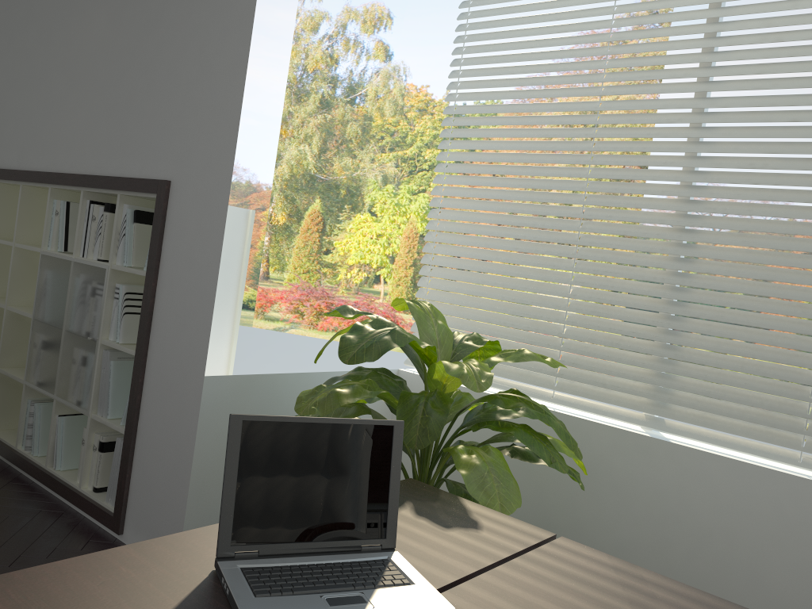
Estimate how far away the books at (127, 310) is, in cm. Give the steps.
Endpoints: (129, 284), (129, 344)
Physical span ≈ 27.1 cm
Span in pixels = 344 - 284 = 60 px
Focal length ≈ 700 px
Distance = focal length * physical span / span in pixels = 700 * 27.1 / 60 = 316.2 cm
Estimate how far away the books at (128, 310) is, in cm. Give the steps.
Endpoints: (129, 284), (122, 343)
Physical span ≈ 27.5 cm
Span in pixels = sqrt((129 - 122)^2 + (343 - 284)^2) = 59 px
Distance = focal length * physical span / span in pixels = 700 * 27.5 / 59 = 326.3 cm
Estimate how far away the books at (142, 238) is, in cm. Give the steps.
Endpoints: (143, 210), (136, 268)
Physical span ≈ 26.3 cm
Span in pixels = sqrt((143 - 136)^2 + (268 - 210)^2) = 58 px
Distance = focal length * physical span / span in pixels = 700 * 26.3 / 58 = 317.4 cm
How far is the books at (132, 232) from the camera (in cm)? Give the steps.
Endpoints: (139, 207), (130, 267)
Physical span ≈ 27.9 cm
Span in pixels = sqrt((139 - 130)^2 + (267 - 207)^2) = 61 px
Distance = focal length * physical span / span in pixels = 700 * 27.9 / 61 = 320.2 cm
